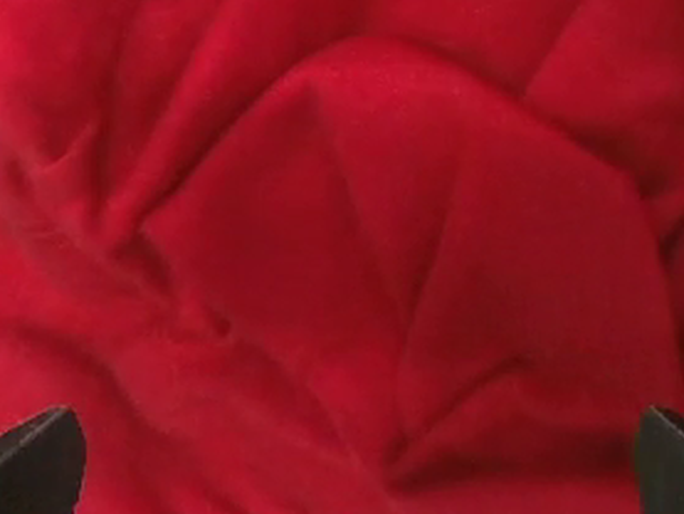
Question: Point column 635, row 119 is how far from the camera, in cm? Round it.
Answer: 16

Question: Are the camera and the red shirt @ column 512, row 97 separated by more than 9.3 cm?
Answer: Yes.

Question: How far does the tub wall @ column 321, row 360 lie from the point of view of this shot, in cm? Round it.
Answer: Not in this picture.

